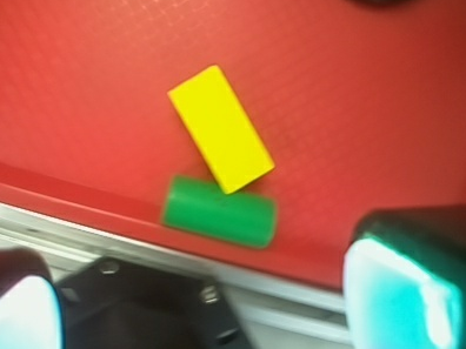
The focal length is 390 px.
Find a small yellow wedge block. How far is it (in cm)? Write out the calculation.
Location: (206, 103)
Edge pixels: (192, 78), (250, 181)
Size in the image = sqrt((250 - 192)**2 + (181 - 78)**2) = 118 px
Physical size ~ 6.3 cm
Distance from the camera = focal length * physical size / size in the image = 390 * 6.3 / 118 = 20.8 cm
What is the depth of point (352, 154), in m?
0.236
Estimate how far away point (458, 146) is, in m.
0.240
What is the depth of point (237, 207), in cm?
21.1
